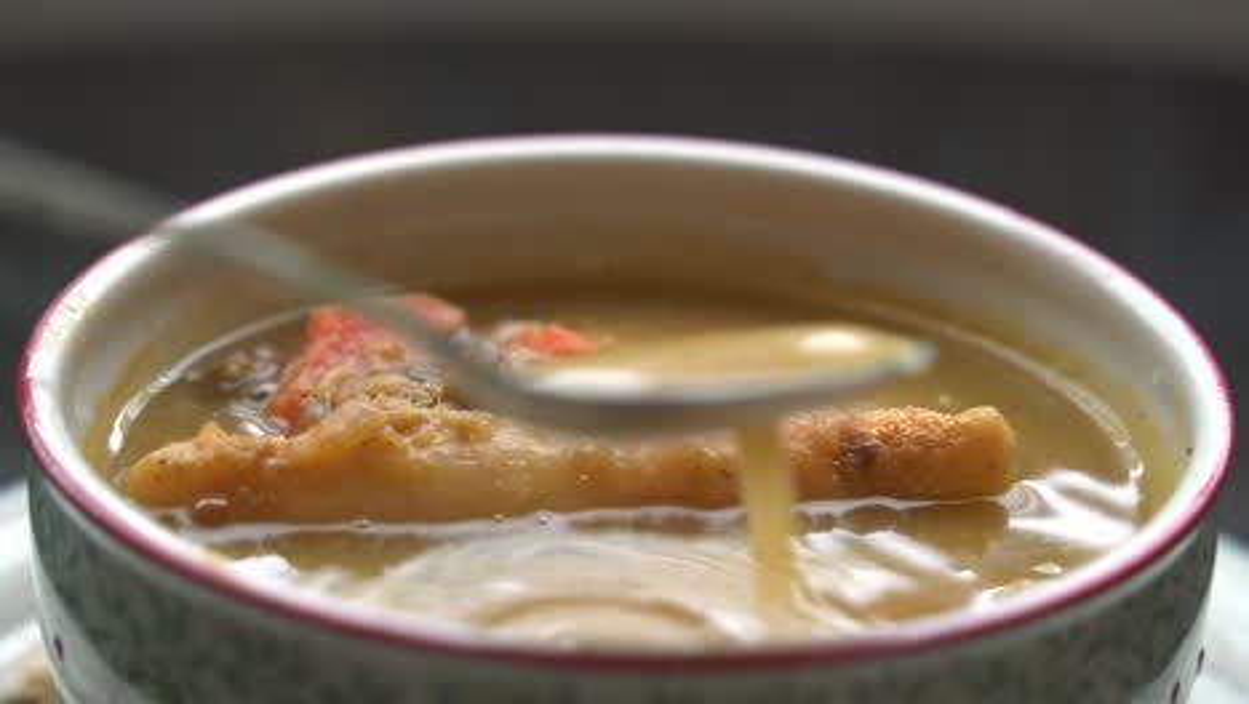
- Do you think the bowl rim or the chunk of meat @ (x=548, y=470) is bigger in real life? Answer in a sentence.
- Going by longest dimension, the larger of the bowl rim and the chunk of meat @ (x=548, y=470) is the bowl rim.
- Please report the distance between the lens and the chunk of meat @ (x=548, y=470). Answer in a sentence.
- The distance from the camera to the chunk of meat @ (x=548, y=470) is 33.4 centimeters.
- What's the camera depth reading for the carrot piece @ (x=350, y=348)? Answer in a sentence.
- The depth of the carrot piece @ (x=350, y=348) is 36.8 centimeters.
